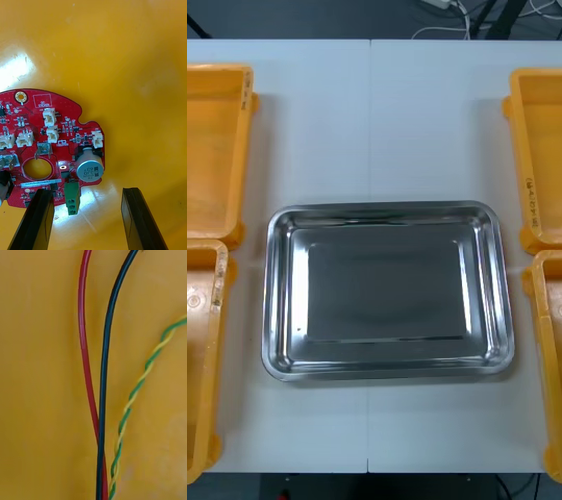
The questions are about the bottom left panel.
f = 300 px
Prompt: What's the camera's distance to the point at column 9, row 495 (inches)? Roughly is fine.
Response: Approximately 4 in.

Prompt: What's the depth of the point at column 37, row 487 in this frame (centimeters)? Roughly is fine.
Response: Approximately 11 cm.

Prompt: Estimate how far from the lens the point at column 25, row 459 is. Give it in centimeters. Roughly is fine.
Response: Approximately 10 cm.

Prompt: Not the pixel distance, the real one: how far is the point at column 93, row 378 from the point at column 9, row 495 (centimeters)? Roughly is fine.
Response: Approximately 5 cm.

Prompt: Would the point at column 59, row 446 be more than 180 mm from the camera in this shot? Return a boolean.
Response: False

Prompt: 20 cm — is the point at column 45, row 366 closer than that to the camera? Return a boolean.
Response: True

